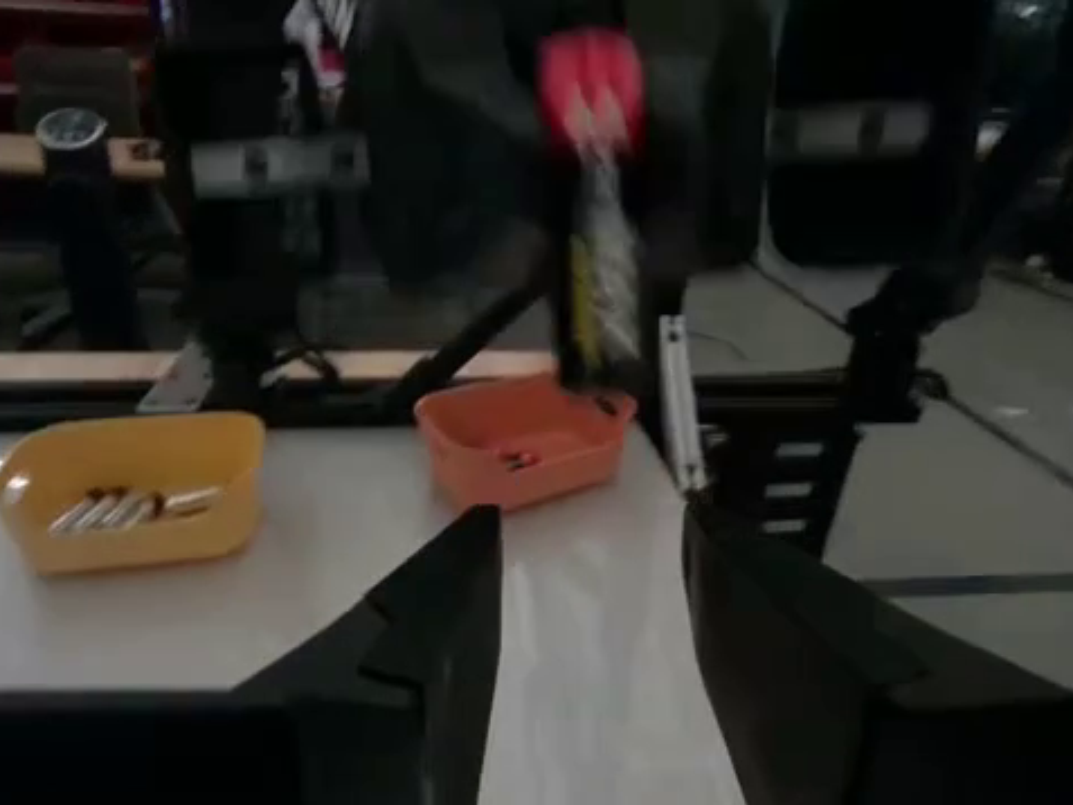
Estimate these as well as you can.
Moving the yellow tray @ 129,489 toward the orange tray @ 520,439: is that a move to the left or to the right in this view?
Right
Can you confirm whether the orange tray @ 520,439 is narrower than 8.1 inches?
Yep
